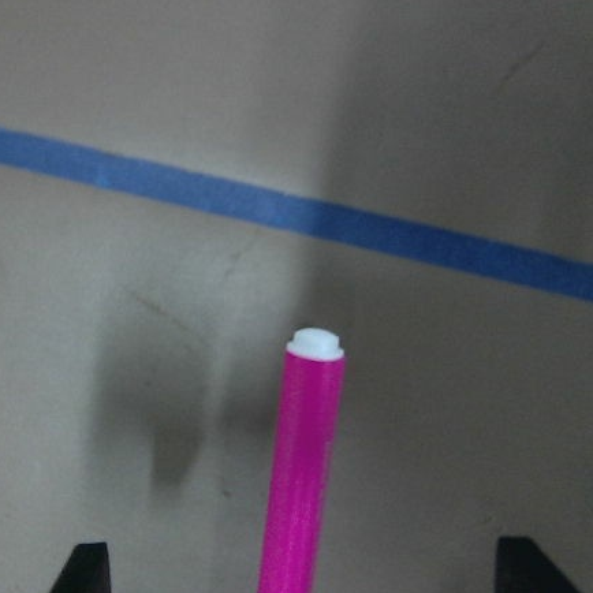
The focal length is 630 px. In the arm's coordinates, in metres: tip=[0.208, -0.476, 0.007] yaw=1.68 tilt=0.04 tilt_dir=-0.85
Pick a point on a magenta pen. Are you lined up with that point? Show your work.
Magenta pen: pixel (314, 353)
Where the gripper would land: (297, 529)
Gap right in the image: about 0.004 m
Gap up in the image: about 0.050 m
Image right, in the arm's axes = (cos(yaw), sin(yaw)) = (cos(1.68), sin(1.68)) = (-0.109, 0.994)
Image up, in the arm's axes = (-sin(yaw), cos(yaw)) = (-0.994, -0.109)
Move = gap right * image right + gap up * image up = 0.004 * (-0.109, 0.994) + 0.050 * (-0.994, -0.109) = (-0.050, -0.001) m
Target = tip + move = (0.208, -0.476) + (-0.050, -0.001) = (0.158, -0.477) m
Length of the move = sqrt((-0.050)^2 + (-0.001)^2) = 0.050 m
Lined up (within 0.02 m)? 0.050 >= 0.02, so no
